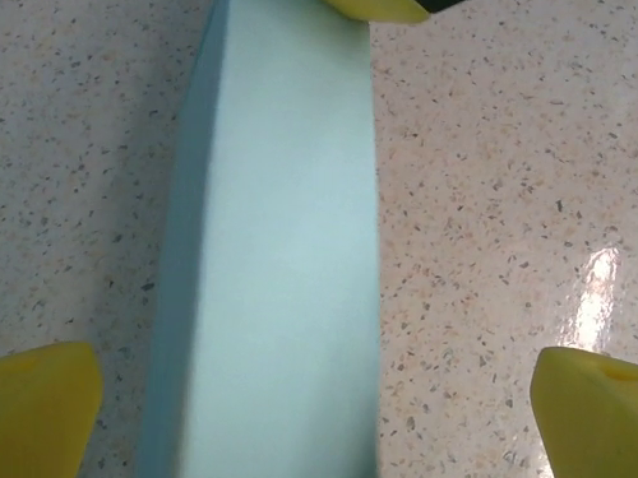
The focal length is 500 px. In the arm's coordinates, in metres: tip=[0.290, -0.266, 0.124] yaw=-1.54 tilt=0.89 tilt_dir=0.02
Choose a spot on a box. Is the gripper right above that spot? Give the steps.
Box: at (285, 267)
Going straight down, the gripper lands at: (315, 375)
Offset right in the image ≈ -0.006 m
Offset up in the image ≈ 0.022 m
Image right, in the arm's axes = (cos(yaw), sin(yaw)) = (cos(-1.54), sin(-1.54)) = (0.031, -1.000)
Image up, in the arm's axes = (-sin(yaw), cos(yaw)) = (1.000, 0.031)
Move = offset right × image right + offset up × image up = -0.006 × (0.031, -1.000) + 0.022 × (1.000, 0.031) = (0.022, 0.007) m
Goal = tip + move = (0.290, -0.266) + (0.022, 0.007) = (0.312, -0.259) m
Length of the move = √(0.022² + 0.007²) = 0.023 m
Lined up (within 0.02 m)? 0.023 ≥ 0.02, so no
